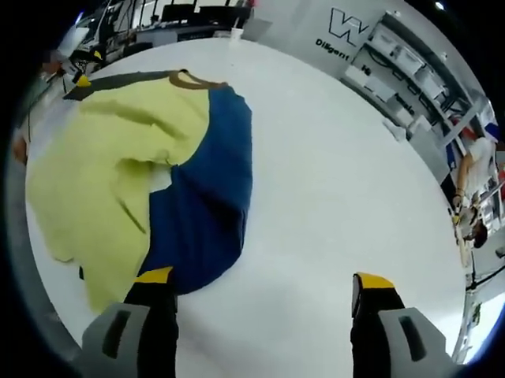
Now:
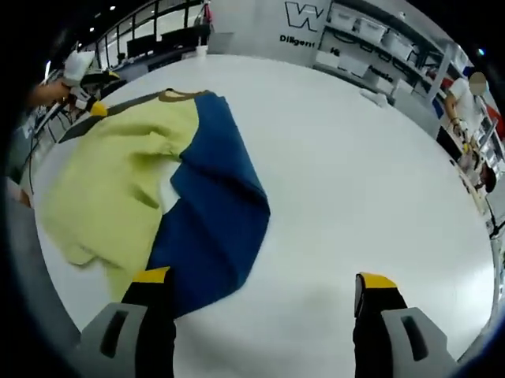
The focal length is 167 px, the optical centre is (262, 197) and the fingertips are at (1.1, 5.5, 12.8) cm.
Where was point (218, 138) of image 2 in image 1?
[226, 155]
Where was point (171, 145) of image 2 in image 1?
[169, 153]
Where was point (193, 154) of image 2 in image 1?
[194, 170]
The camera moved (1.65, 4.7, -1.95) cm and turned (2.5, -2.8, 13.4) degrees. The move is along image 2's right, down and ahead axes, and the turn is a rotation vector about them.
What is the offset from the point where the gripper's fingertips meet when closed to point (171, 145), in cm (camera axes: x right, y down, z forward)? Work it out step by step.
Same point in image 1: (169, 153)
Lens distortion: too large to triangulate
Depth by eye ≈ 18.9 cm
Right of the camera ≈ -11.9 cm
Down from the camera ≈ -6.8 cm
From the fingertips = (right, down, depth) - fingertips = (-11.9, -6.8, 18.9) - (1.1, 5.5, 12.8) = (-13.0, -12.3, 6.1) cm
Would closing now pinch that exact spot? no
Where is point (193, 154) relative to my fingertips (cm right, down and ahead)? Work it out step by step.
Same point in image 1: (194, 170)
Lens distortion: too large to triangulate
Depth by eye ≈ 18.0 cm
Right of the camera ≈ -8.0 cm
Down from the camera ≈ -5.0 cm
From the fingertips = (right, down, depth) - fingertips = (-8.0, -5.0, 18.0) - (1.1, 5.5, 12.8) = (-9.1, -10.5, 5.2) cm
Would closing now pinch that exact spot? no
